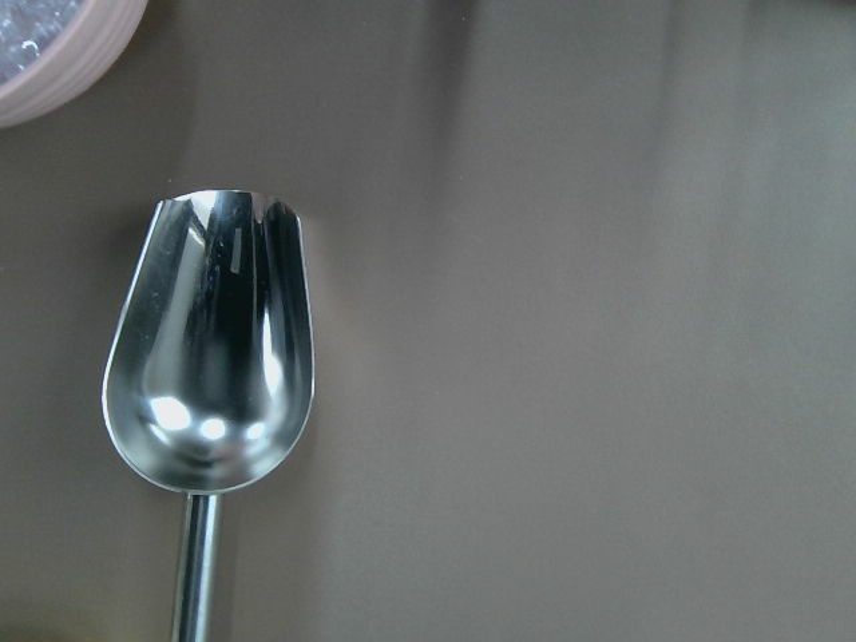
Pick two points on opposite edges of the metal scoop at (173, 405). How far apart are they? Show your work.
Real size: about 9.2 cm
Edge pixels: (103, 387), (296, 439)
Size in the image = sqrt((296 - 103)^2 + (439 - 387)^2) = 200 px
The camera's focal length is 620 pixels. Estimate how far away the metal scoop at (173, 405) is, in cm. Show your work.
Depth = focal length * real size / size in the image = 620 * 9.2 / 200 = 28.5 cm
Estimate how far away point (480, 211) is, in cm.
32.2
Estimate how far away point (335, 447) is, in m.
0.33
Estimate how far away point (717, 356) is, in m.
0.33
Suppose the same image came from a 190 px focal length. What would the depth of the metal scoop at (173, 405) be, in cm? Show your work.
Depth = focal length * real size / size in the image = 190 * 9.2 / 200 = 8.7 cm
